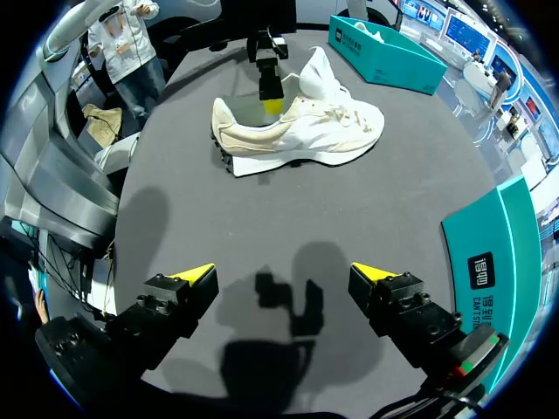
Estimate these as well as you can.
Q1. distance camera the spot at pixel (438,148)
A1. 12.3 inches

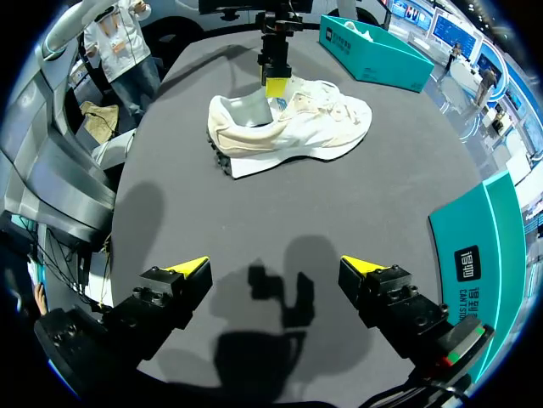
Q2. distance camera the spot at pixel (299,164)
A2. 11.4 inches

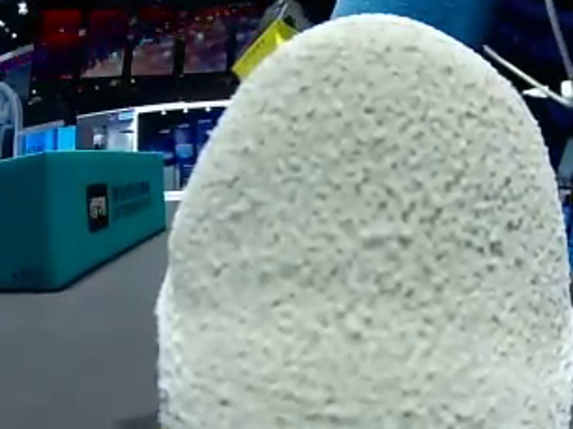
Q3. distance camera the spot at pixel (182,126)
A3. 206.9 inches

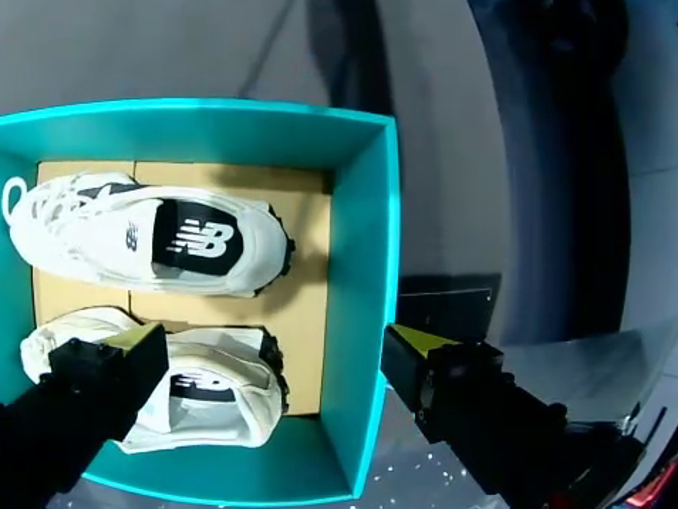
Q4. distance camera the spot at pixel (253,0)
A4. 10.8 inches

